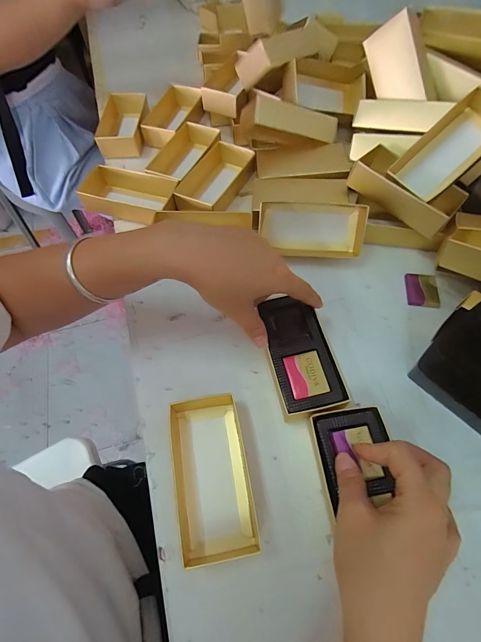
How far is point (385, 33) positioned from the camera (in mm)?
376

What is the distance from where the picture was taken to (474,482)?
265mm

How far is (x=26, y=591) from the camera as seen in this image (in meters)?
0.194

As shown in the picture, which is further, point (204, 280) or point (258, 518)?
point (258, 518)

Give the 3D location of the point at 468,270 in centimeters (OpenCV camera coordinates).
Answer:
(21.7, -4.8, 30.5)

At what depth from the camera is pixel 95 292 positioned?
0.829ft

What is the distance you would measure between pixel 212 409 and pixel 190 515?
86mm

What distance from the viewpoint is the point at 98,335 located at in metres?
1.140

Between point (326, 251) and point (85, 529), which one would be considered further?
point (326, 251)

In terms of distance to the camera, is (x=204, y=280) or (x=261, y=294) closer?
(x=204, y=280)

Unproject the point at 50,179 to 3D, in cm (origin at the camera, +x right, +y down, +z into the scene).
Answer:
(-45.8, -34.1, 77.0)

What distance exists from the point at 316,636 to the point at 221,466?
12.9 cm

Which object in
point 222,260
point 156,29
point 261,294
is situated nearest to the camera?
point 222,260

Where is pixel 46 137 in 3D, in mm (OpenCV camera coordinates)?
(-445, -421, 733)

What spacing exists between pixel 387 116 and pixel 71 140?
731mm

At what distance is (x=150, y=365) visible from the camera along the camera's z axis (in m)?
0.319

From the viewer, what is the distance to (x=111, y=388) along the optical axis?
3.444ft

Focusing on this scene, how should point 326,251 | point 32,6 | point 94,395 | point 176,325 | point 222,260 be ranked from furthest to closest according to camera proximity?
point 94,395
point 32,6
point 326,251
point 176,325
point 222,260

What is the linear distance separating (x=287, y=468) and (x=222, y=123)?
1.613 feet

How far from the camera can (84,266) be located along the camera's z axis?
245 millimetres

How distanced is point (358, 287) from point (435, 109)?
22.7 cm

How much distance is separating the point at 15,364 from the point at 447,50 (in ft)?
4.300

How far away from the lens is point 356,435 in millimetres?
255
